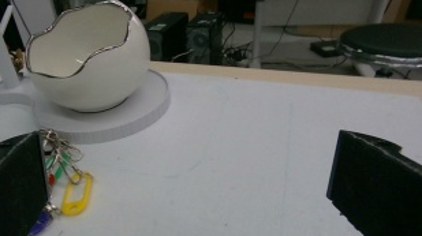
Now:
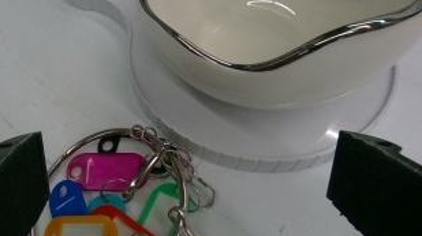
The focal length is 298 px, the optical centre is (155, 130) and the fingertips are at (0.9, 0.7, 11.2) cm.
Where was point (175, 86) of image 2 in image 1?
[60, 116]
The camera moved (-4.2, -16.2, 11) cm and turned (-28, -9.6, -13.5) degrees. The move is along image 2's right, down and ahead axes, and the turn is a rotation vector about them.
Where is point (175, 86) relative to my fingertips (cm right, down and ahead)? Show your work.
Match in image 1: (60, 116)
Lens distortion: small
Without the rotation = (60, 116) rotated by (28, 9.6, 13.5) degrees = (127, -62)
Parallax in y = -62 − 86 = -148 px
Pixels from centre = -62 − 130 = -192 px
Depth = (focal length × move down − pixels from centre × move ahead) ÷ parallax = (298 × (-16.2) − (-192) × 11) ÷ (-148) = (-4827.6 − (-2112)) ÷ (-148) = -2715.6 ÷ (-148) = 18.3 cm
Right of the camera = (x − centre x) × depth ÷ focal length = (175 − 155) × 18.3 ÷ 298 = 1.2 cm
Down from the camera = (y − centre y) × depth ÷ focal length = (86 − 130) × 18.3 ÷ 298 = -2.7 cm
Offset = (right, down, depth) − fingertips = (1.2, -2.7, 18.3) − (0.9, 0.7, 11.2) = (0.3, -3.4, 7.1) cm
Would the fingertips close on that exact spot? no
